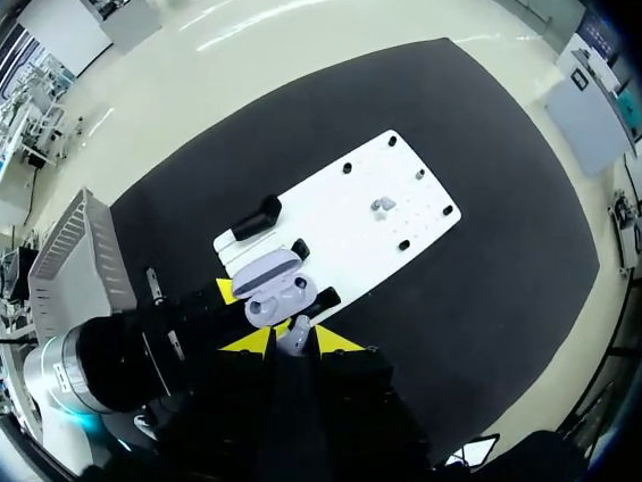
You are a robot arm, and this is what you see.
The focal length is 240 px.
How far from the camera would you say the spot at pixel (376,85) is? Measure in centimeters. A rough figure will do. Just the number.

34

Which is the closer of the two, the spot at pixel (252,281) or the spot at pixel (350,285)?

spot at pixel (252,281)

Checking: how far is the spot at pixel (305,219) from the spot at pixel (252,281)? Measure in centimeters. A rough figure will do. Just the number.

16

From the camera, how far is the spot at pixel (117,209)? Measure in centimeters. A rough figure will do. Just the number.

32

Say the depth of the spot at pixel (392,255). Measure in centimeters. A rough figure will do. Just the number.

28

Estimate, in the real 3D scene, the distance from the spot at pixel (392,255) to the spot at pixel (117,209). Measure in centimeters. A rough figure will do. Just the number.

46

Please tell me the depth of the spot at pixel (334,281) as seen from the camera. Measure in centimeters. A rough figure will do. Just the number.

28

